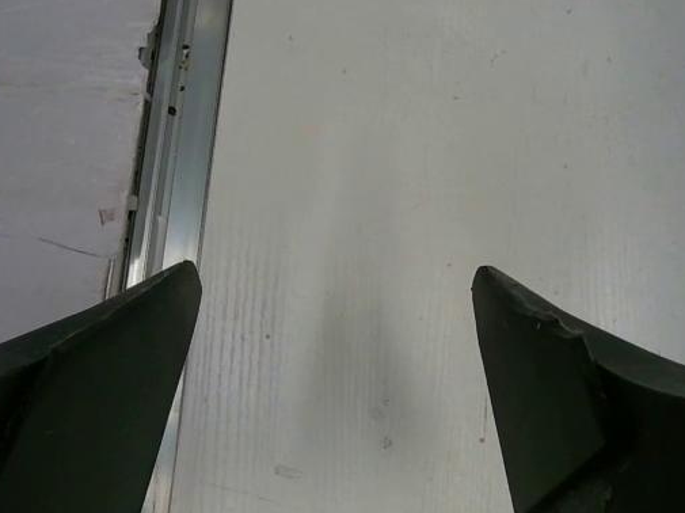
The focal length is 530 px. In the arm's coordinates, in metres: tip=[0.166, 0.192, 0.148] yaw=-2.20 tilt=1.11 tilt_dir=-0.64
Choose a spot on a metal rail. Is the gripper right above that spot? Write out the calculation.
Metal rail: pixel (196, 90)
Going straight down, the gripper lands at: (337, 307)
Error right in the picture: about -0.085 m
Error up in the picture: about 0.124 m
Picture right, in the arm's axes = (cos(yaw), sin(yaw)) = (cos(-2.20), sin(-2.20)) = (-0.589, -0.808)
Picture up, in the arm's axes = (-sin(yaw), cos(yaw)) = (0.808, -0.589)
Move = error right * picture right + error up * picture up = -0.085 * (-0.589, -0.808) + 0.124 * (0.808, -0.589) = (0.150, -0.004) m
Target = tip + move = (0.166, 0.192) + (0.150, -0.004) = (0.316, 0.188) m
Distance to move = sqrt(0.150^2 + (-0.004)^2) = 0.150 m
Lined up (within 0.02 m)? 0.150 >= 0.02, so no
